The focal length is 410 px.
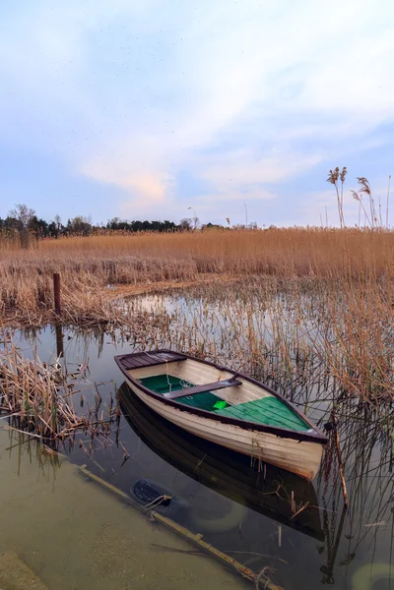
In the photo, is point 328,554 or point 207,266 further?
point 207,266

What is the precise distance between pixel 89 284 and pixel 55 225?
14760mm

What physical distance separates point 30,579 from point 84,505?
2.06 feet

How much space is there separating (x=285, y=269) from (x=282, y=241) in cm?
256

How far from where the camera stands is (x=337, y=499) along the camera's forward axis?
2777 mm

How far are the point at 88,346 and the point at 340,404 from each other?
4.00 metres

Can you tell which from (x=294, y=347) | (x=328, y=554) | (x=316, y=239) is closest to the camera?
(x=328, y=554)

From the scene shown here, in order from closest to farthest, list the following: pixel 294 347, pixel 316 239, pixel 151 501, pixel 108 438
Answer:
pixel 151 501 → pixel 108 438 → pixel 294 347 → pixel 316 239

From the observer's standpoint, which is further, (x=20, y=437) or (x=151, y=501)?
(x=20, y=437)

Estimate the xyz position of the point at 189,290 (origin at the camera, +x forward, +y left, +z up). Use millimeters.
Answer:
(10320, 187, 112)

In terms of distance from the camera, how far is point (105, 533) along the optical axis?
2436mm

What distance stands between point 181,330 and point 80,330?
6.73 ft

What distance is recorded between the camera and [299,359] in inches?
203

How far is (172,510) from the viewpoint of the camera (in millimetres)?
2643

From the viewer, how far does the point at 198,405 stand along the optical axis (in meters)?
4.00

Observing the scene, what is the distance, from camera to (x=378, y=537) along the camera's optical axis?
2434 millimetres

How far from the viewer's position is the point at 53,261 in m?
12.1

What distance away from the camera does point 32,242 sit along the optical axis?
15.7 m

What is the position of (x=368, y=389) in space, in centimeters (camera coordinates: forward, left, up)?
(399, -169, -93)

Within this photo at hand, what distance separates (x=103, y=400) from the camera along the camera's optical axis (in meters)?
4.42

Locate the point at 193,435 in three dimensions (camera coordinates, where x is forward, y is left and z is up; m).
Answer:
(3.62, 0.03, -1.25)

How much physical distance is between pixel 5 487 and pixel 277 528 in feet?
6.37

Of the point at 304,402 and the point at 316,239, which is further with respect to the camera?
the point at 316,239
